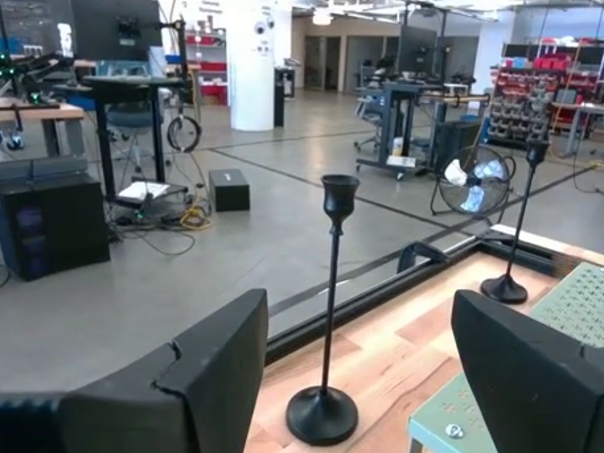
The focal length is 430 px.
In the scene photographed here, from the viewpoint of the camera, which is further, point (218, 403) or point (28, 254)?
point (28, 254)

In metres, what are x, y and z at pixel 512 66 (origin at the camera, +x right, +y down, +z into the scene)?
(2.137, -1.626, 4.239)

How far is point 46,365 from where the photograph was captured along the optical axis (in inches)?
70.33

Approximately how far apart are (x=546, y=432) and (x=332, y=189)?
0.273m

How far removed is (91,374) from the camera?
5.681ft

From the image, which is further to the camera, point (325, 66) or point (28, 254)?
point (325, 66)

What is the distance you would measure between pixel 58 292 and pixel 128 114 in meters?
1.572

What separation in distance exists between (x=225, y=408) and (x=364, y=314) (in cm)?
52.0

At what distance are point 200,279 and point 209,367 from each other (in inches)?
96.85

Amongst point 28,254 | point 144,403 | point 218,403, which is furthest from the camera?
point 28,254

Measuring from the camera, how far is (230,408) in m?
0.078

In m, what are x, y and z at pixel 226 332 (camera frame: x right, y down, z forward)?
(-0.014, 0.020, 0.080)

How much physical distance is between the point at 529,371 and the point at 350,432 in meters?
0.362

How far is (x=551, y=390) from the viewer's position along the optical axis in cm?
6.6

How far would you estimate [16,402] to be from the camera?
0.120 feet

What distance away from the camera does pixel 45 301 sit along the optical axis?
2239mm

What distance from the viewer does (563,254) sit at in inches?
30.25

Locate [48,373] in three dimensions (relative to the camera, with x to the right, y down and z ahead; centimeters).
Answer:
(-101.3, 58.7, 174.4)

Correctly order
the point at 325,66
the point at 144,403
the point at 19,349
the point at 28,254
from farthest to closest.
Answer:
the point at 325,66 > the point at 28,254 > the point at 19,349 > the point at 144,403

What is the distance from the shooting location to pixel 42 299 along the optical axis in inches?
88.69

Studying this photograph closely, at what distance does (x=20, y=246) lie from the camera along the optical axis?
2.358 meters

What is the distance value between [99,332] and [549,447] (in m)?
2.202
